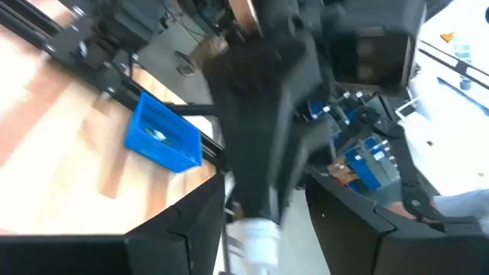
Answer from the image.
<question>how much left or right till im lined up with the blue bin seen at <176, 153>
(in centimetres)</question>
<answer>14.2 cm to the left</answer>
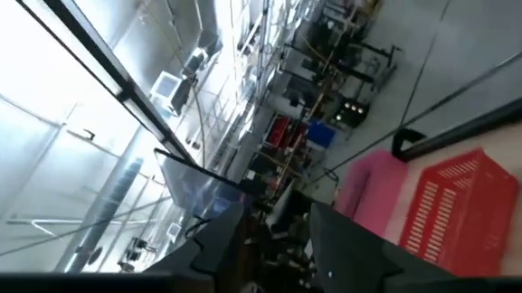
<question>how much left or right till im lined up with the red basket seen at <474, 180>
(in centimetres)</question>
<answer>23.9 cm to the right</answer>
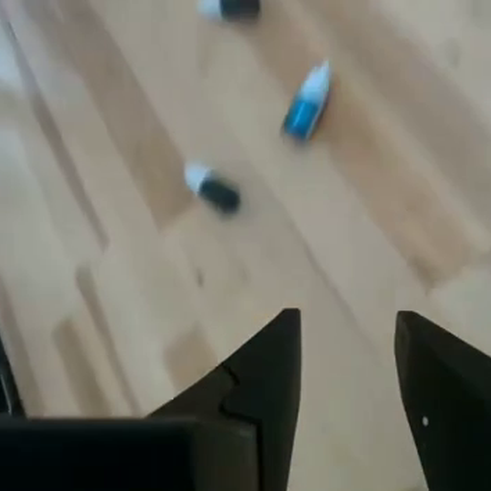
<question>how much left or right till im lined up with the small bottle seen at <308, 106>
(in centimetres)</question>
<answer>1.0 cm to the left</answer>
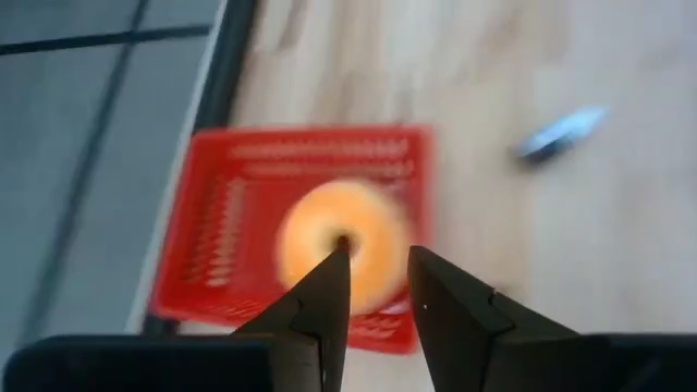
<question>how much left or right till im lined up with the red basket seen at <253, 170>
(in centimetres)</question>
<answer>7.5 cm to the left</answer>
